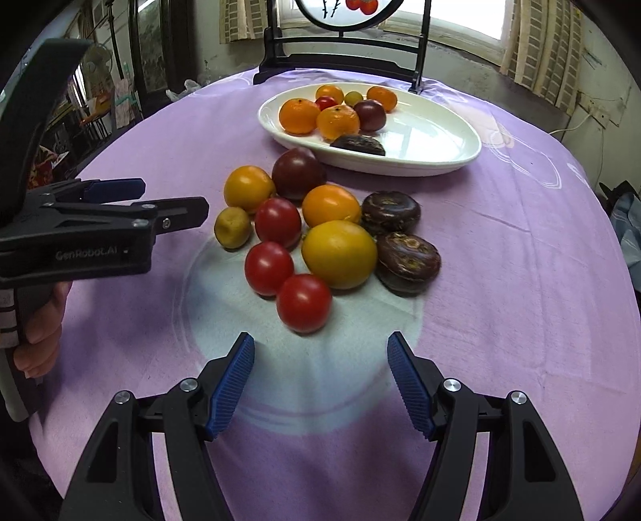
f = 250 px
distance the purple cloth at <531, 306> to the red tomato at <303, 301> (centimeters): 16.6
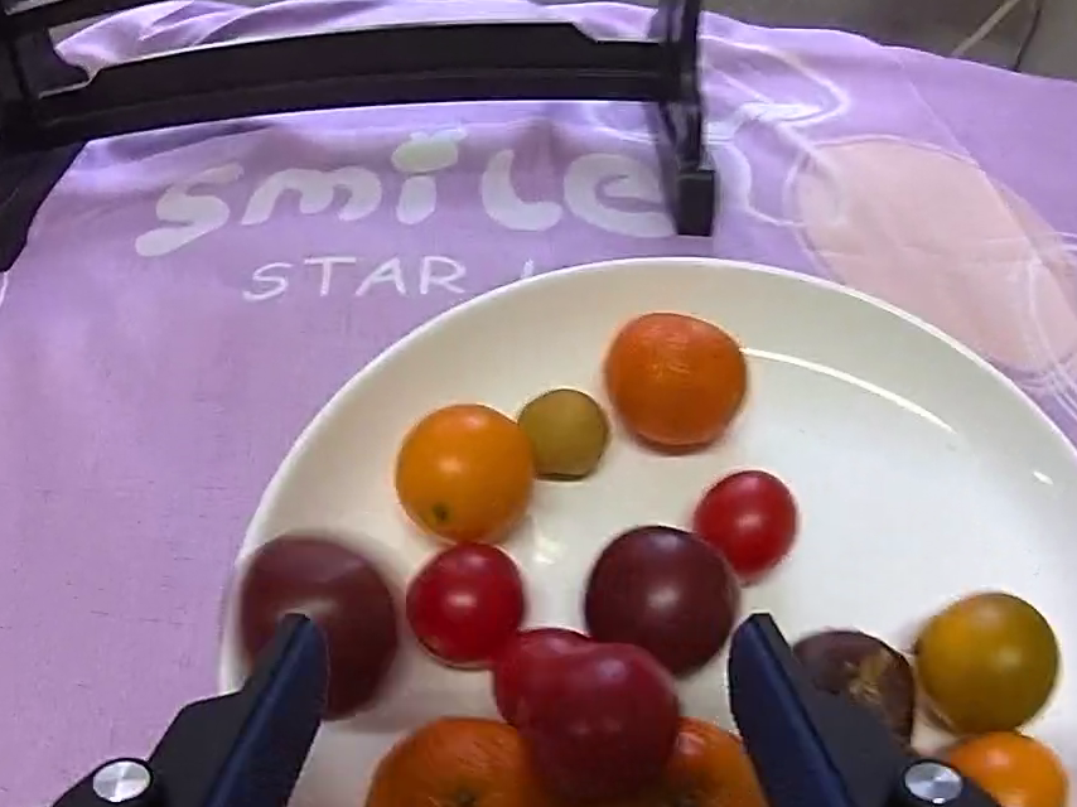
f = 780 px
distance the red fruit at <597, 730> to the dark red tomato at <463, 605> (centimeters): 5.8
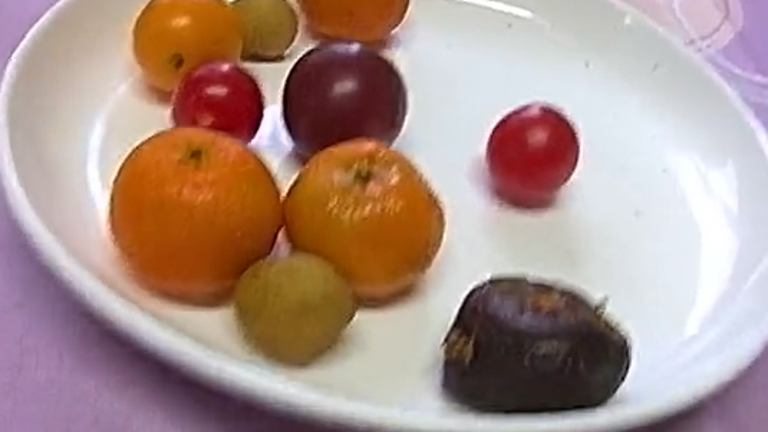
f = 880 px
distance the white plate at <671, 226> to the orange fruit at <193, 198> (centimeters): 16.5
